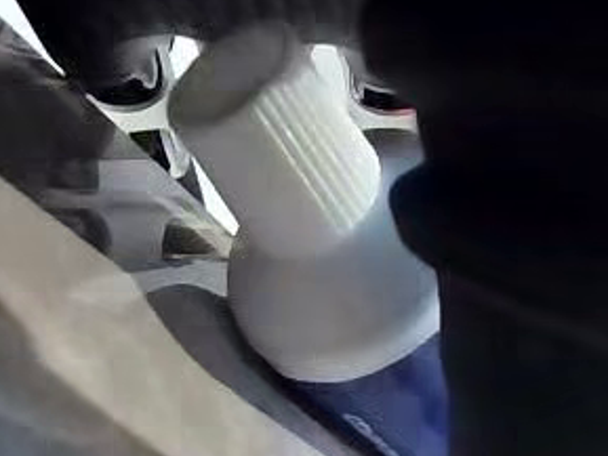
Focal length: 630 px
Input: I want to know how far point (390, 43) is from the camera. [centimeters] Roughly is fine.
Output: 6
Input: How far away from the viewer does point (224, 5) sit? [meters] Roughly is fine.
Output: 0.09
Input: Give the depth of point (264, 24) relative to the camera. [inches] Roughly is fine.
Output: 3
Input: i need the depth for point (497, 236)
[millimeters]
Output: 54
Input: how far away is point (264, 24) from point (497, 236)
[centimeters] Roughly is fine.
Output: 5
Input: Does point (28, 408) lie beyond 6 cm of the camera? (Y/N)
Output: Y
